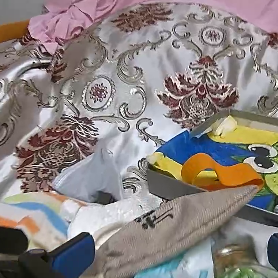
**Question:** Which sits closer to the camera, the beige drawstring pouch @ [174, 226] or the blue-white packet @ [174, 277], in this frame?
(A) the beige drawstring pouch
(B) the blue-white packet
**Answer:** (B) the blue-white packet

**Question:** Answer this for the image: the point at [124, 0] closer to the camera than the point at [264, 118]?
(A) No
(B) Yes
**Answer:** (A) No

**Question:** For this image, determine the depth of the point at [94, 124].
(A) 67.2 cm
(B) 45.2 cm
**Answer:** (B) 45.2 cm

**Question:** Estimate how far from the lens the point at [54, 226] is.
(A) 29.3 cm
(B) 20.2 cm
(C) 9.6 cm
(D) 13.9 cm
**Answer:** (B) 20.2 cm

